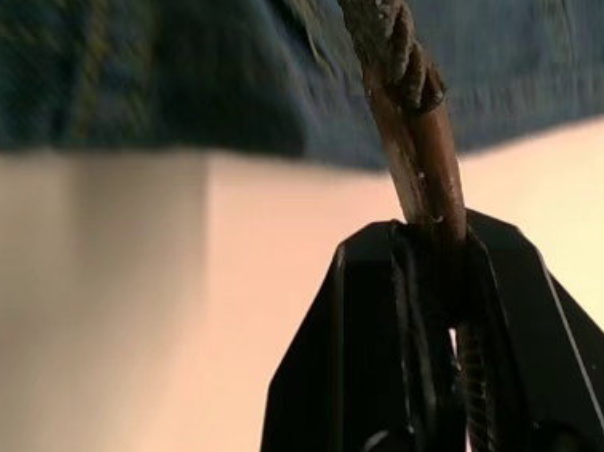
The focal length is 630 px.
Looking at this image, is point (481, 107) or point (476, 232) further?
point (481, 107)

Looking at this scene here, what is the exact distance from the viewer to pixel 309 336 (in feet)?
0.23

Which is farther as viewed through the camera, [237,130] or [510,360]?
[237,130]

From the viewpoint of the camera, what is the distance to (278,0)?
14.2 centimetres

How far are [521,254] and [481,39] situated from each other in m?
0.16

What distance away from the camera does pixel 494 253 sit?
0.07 meters

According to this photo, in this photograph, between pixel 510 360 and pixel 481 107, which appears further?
pixel 481 107

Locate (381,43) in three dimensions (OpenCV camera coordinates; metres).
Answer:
(0.009, -0.021, 0.070)

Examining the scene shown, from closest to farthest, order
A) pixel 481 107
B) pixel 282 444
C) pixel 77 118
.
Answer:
pixel 282 444, pixel 77 118, pixel 481 107

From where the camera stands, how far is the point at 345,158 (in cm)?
15.8

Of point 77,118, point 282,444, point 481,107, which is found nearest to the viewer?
point 282,444

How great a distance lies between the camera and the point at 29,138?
11.0cm

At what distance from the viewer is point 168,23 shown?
0.411 ft

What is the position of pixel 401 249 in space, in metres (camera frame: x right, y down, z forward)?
(0.013, 0.003, 0.079)

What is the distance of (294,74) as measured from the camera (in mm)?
142

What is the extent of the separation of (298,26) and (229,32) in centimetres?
2.1

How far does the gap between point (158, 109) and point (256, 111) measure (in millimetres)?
21

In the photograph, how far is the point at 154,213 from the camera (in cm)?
13.2

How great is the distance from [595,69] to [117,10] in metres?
0.21

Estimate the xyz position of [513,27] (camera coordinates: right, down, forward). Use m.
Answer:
(0.079, -0.074, 0.225)

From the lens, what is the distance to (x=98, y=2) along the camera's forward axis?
4.58 inches

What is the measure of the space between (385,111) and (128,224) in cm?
7.1
